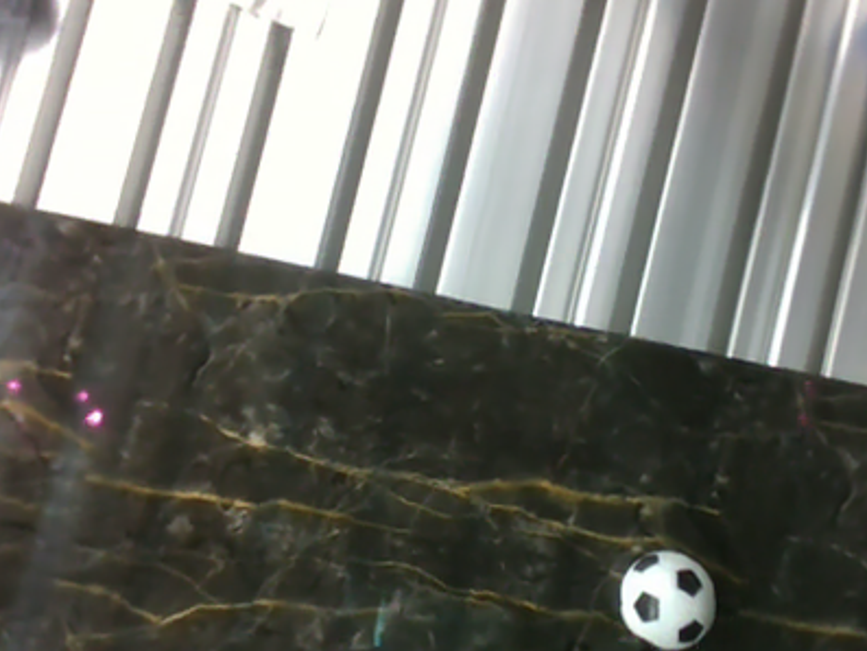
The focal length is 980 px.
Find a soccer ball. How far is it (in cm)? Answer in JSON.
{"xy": [667, 586], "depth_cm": 35.3}
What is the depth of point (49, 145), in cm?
38.9
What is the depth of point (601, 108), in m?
0.399
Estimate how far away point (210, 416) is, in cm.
38.3
